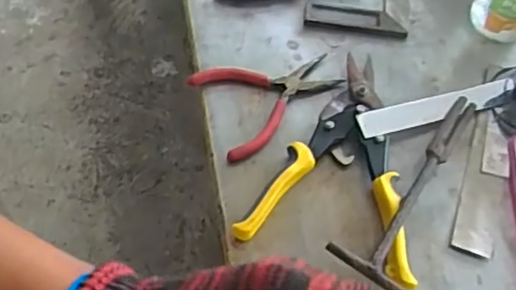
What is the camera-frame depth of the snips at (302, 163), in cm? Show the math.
Edge pixels: (349, 55), (412, 289)
Actual size across the line of sight ≈ 22.3 cm
Size in the image = √((412 − 349)² + (289 − 55)²) = 242 px
Focal length ≈ 630 px
Distance from the camera = focal length × actual size / size in the image = 630 × 22.3 / 242 = 58.1 cm
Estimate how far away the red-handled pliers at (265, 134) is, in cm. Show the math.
Edge pixels: (187, 82), (344, 80)
Actual size across the line of sight ≈ 15.6 cm
Size in the image = √((344 − 187)² + (82 − 80)²) = 157 px
Distance from the camera = focal length × actual size / size in the image = 630 × 15.6 / 157 = 62.6 cm
